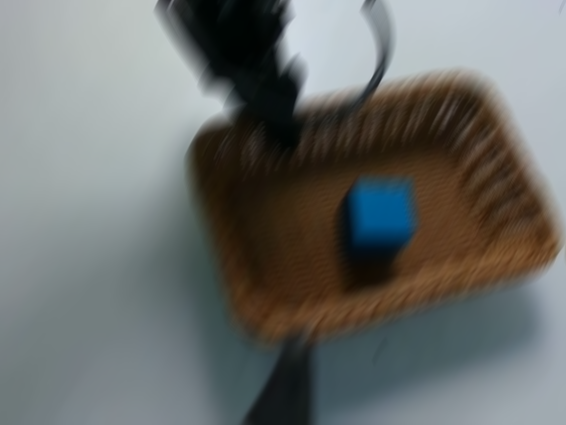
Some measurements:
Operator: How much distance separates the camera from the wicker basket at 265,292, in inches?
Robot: I'd say 18.3 inches.
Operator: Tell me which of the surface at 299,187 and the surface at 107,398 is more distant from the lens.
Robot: Looks like the surface at 299,187.
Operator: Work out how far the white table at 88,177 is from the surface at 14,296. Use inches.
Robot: Estimated: 4.7 inches.
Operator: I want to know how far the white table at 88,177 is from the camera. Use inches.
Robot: That's 19.1 inches.
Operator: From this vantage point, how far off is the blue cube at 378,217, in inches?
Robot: Somewhere near 17.6 inches.
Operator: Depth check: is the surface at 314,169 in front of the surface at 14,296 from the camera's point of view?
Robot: No
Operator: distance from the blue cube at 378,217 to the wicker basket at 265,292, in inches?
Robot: Roughly 4.6 inches.
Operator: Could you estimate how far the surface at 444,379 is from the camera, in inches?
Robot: Looks like 18.6 inches.
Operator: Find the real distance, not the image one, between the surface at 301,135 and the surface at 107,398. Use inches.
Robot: I get 10.7 inches.
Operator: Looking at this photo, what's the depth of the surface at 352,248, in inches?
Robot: About 18.2 inches.
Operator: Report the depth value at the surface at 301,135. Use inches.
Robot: Estimated at 19.0 inches.
